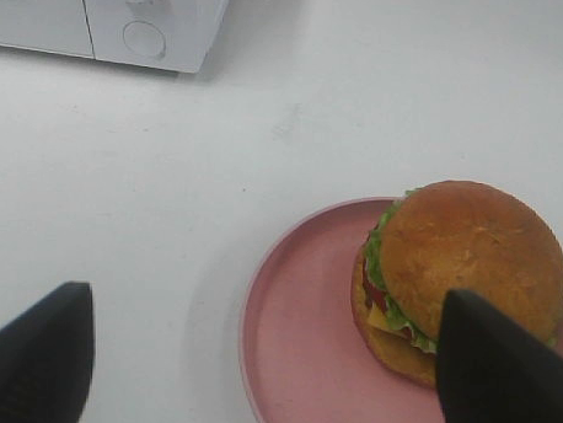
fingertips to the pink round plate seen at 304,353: 256 mm
